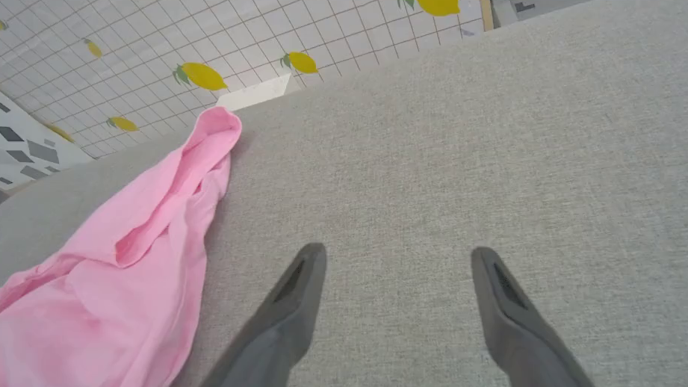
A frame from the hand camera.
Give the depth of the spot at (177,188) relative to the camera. 0.312 m
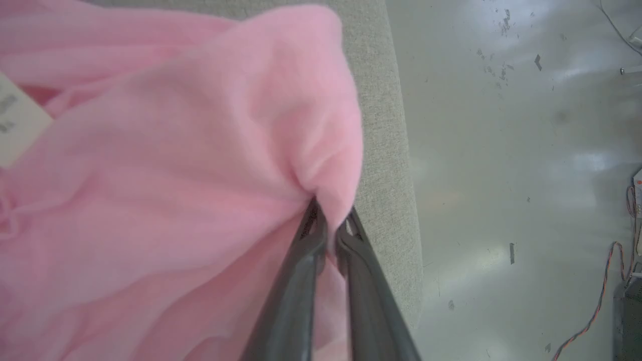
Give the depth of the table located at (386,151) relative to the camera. 0.185 m
